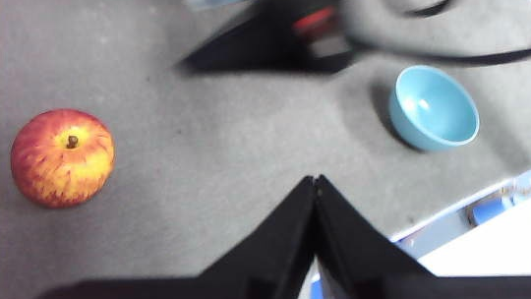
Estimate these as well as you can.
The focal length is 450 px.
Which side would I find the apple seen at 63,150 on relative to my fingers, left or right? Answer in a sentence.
To reach the apple seen at 63,150, the hand has to go left.
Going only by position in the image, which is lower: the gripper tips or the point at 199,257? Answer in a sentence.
The point at 199,257 is lower in the image.
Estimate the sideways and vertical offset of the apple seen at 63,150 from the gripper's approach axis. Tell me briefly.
Move 192 millimeters left and 85 millimeters down.
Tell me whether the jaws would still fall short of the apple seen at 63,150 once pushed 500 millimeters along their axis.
no
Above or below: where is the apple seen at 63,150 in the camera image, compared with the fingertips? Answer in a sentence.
In the camera image, the apple seen at 63,150 is above the fingertips.
